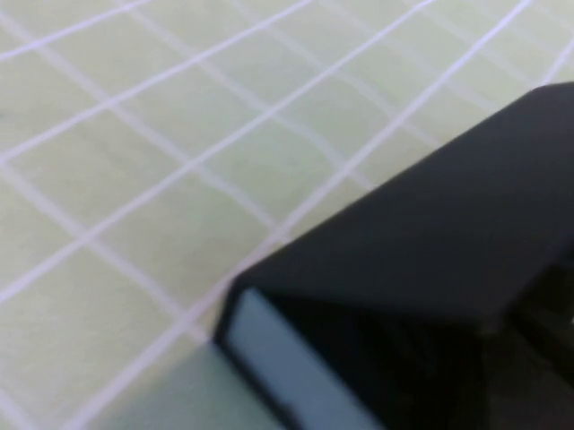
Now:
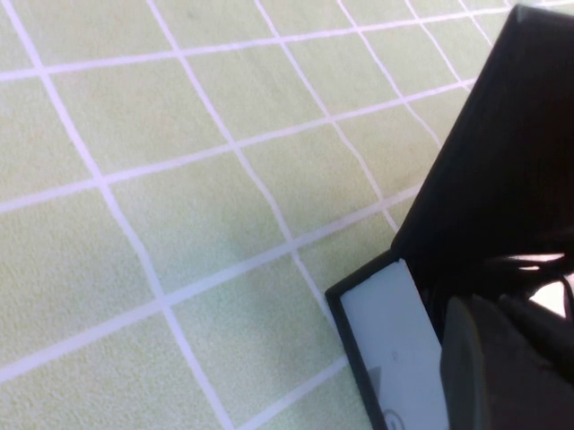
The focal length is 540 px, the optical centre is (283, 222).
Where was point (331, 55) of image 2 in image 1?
[175, 95]
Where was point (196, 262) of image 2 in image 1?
[66, 392]
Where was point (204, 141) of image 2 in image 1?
[46, 247]
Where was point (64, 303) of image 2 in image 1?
out of view
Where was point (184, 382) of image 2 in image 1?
out of view
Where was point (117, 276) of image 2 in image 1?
out of view
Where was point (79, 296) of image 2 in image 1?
out of view
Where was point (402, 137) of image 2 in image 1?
[278, 152]
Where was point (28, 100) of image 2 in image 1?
out of view
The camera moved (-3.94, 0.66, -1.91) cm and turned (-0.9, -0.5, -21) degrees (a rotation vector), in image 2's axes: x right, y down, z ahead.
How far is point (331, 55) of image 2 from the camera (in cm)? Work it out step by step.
In image 1: (175, 95)
Lens distortion: small
Corrected for the turn = (175, 95) rotated by (0.9, 0.5, 21) degrees = (234, 57)
Parallax in x = 234 - 331 = -97 px
Pixels from centre = 234 - 283 = -49 px
Depth = (focal length * move right - pixels from centre * move ahead) / parallax = (540 * (-3.94) - (-49) * (-1.91)) / (-97) = (-2127.6 - 93.59) / (-97) = -2221.19 / (-97) = 22.9 cm
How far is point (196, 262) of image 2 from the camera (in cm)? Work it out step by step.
In image 1: (66, 392)
Lens distortion: small
Corrected for the turn = (66, 392) rotated by (0.9, 0.5, 21) degrees = (28, 295)
Parallax in x = 28 - 196 = -168 px
Pixels from centre = 28 - 283 = -255 px
Depth = (focal length * move right - pixels from centre * move ahead) / parallax = (540 * (-3.94) - (-255) * (-1.91)) / (-168) = (-2127.6 - 487.05) / (-168) = -2614.65 / (-168) = 15.6 cm
